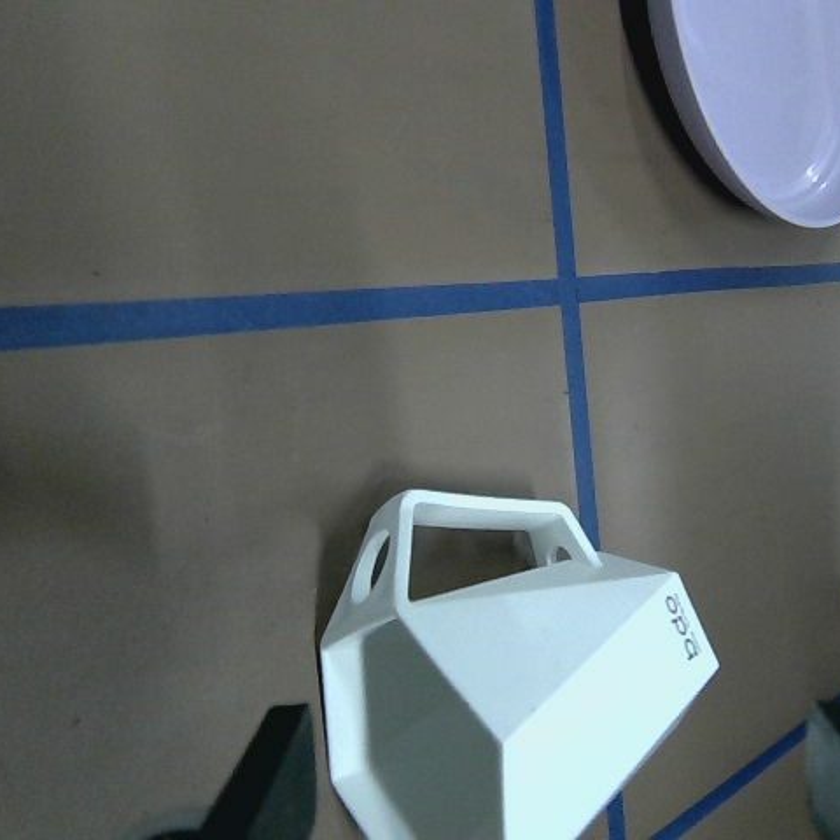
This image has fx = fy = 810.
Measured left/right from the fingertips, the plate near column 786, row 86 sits 5 in to the right.
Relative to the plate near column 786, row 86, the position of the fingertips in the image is lower.
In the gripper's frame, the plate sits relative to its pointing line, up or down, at 8 in up.
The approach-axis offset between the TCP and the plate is 10 in.
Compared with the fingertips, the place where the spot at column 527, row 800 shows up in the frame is lower.
